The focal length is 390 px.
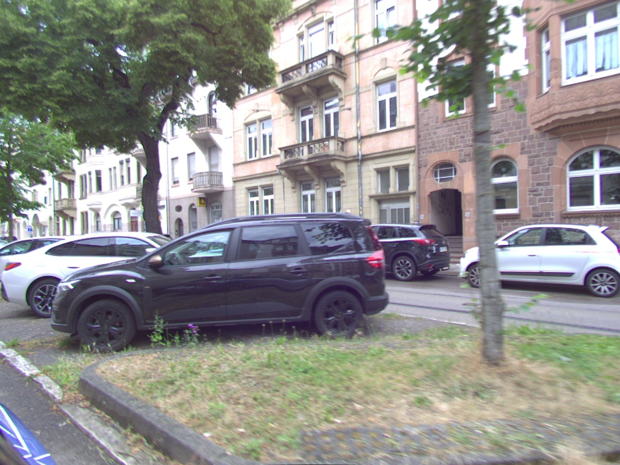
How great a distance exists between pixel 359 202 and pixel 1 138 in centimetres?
1369

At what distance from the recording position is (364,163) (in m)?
17.1

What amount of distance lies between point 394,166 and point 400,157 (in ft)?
1.50

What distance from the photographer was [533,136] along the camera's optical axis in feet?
41.5

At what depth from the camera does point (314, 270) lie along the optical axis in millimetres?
4929

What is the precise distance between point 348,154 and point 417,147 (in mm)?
3332

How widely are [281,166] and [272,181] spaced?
2344 mm

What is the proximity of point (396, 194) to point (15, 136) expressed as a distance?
1444cm

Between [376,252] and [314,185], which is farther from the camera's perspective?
[314,185]

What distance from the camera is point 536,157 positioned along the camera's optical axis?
41.3ft

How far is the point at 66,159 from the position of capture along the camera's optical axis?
15.7 meters

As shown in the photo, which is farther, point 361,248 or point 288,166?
point 288,166

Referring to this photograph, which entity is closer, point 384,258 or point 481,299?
point 384,258

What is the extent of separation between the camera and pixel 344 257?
16.2ft

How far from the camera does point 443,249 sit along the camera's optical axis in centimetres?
1099

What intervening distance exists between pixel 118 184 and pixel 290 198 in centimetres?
1997

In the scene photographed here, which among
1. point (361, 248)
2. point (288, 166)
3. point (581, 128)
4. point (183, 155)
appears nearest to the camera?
point (361, 248)

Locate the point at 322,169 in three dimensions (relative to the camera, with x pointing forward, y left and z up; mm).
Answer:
(18581, -617, 2939)

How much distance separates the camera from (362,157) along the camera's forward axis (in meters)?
17.0

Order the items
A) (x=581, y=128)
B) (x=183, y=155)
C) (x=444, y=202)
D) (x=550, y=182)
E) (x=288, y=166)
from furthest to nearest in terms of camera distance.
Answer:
(x=183, y=155) > (x=288, y=166) > (x=444, y=202) > (x=550, y=182) > (x=581, y=128)

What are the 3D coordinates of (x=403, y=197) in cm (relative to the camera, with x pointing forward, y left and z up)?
(1588, -388, 140)

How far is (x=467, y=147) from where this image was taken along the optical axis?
14.0m

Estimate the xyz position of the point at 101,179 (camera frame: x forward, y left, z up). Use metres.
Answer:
(37.05, 19.74, 4.83)
